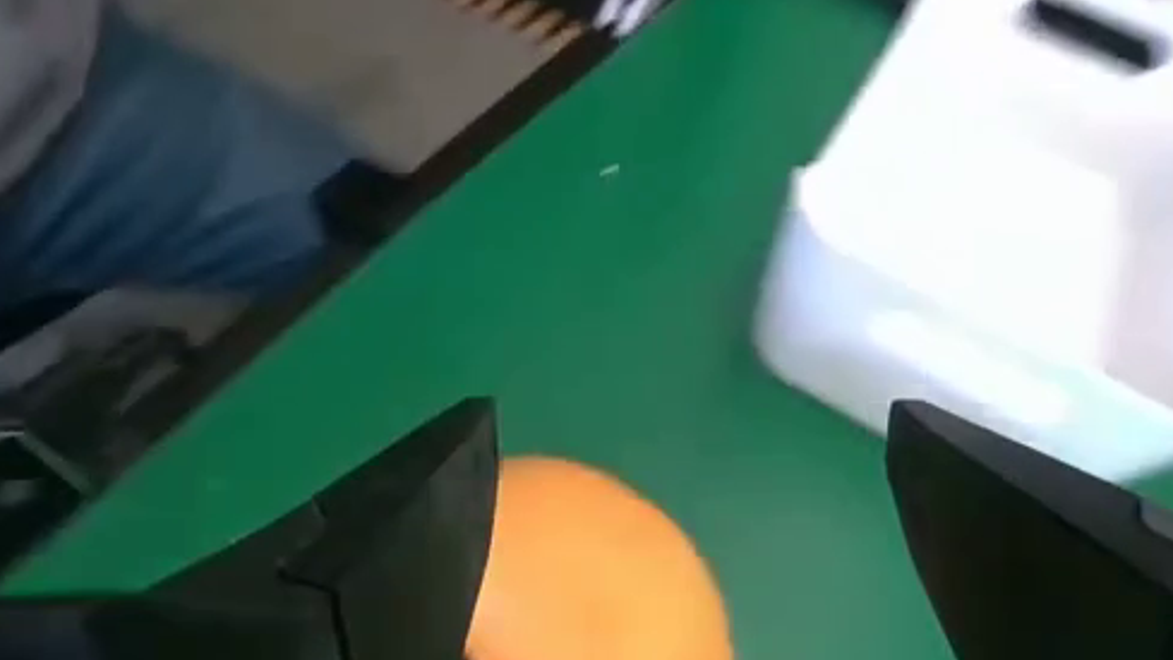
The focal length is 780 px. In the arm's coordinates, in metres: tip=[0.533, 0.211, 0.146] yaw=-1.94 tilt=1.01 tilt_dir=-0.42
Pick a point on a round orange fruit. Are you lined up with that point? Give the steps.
Round orange fruit: pixel (600, 630)
Spot straight below the gripper: (636, 612)
Offset right in the picture ≈ -0.008 m
Offset up in the picture ≈ -0.004 m
Picture right, in the arm's axes = (cos(yaw), sin(yaw)) = (cos(-1.94), sin(-1.94)) = (-0.361, -0.933)
Picture up, in the arm's axes = (-sin(yaw), cos(yaw)) = (0.933, -0.361)
Move = offset right * picture right + offset up * picture up = -0.008 * (-0.361, -0.933) + (-0.004) * (0.933, -0.361) = (-0.001, 0.009) m
Goal = tip + move = (0.533, 0.211) + (-0.001, 0.009) = (0.532, 0.220) m
Length of the move = sqrt((-0.001)^2 + 0.009^2) = 0.009 m
Lined up (within 0.02 m)? 0.009 < 0.02, so yes
